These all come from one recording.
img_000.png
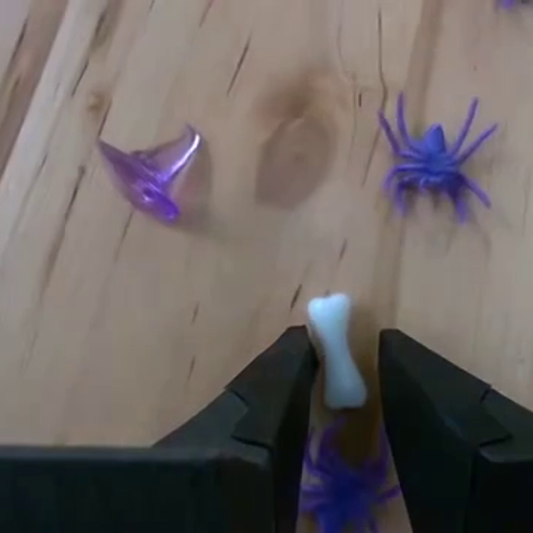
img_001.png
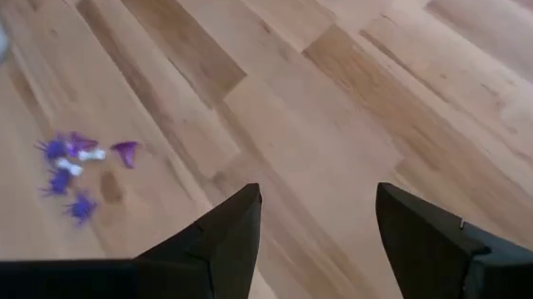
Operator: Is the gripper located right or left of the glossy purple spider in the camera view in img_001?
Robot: right
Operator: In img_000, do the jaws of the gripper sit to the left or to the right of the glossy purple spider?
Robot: left
